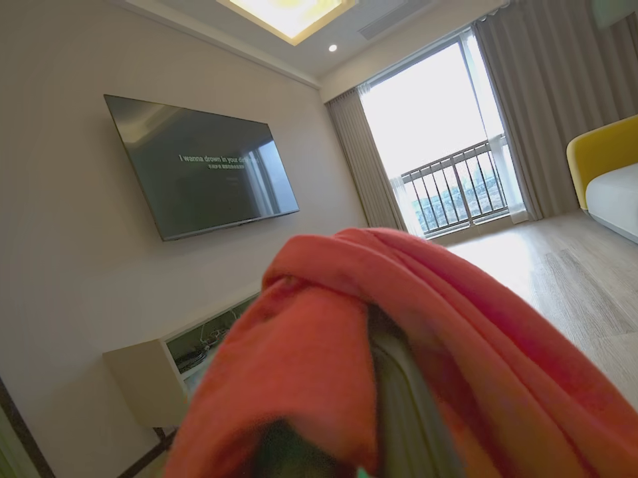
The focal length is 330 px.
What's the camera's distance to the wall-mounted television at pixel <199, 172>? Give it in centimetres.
189.2 centimetres.
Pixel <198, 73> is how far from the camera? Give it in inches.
88.5 inches.
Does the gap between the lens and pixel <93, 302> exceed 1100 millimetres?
Yes.
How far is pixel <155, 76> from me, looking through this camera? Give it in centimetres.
195.6 centimetres.
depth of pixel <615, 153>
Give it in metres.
1.980 metres.
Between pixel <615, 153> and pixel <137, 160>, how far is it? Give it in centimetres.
286.0 centimetres.
